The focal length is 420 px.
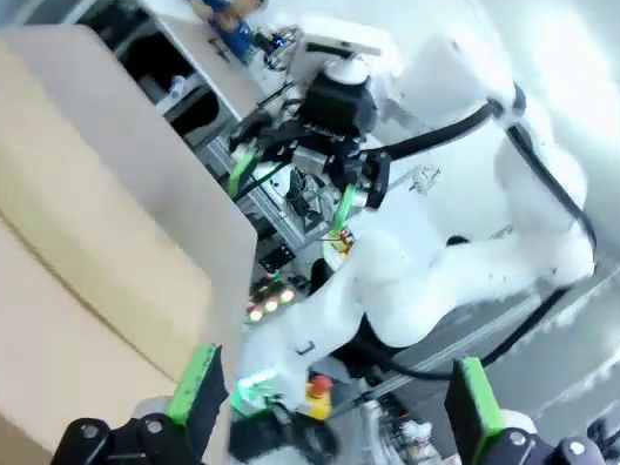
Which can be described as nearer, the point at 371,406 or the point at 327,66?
the point at 327,66

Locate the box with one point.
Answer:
[36,308]

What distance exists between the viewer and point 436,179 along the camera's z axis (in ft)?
10.443

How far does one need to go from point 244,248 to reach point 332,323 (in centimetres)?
23.1

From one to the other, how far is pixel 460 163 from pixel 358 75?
300.9 cm

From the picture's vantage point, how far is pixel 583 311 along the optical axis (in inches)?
112.43

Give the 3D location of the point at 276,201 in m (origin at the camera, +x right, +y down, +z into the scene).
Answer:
(-0.140, -0.132, 1.774)

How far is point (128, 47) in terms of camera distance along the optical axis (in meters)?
2.152

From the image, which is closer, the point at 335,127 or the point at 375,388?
the point at 335,127

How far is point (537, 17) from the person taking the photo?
7.110 feet

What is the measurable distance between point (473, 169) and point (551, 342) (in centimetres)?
149.4

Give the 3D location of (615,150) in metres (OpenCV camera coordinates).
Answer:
(1.994, -0.582, 2.243)

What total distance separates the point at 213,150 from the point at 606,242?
3.182 m

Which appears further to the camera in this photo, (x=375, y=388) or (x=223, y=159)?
(x=223, y=159)

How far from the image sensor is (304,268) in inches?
76.60

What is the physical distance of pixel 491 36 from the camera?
9.149ft

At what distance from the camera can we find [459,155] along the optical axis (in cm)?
311.0

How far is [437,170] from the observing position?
10.343ft
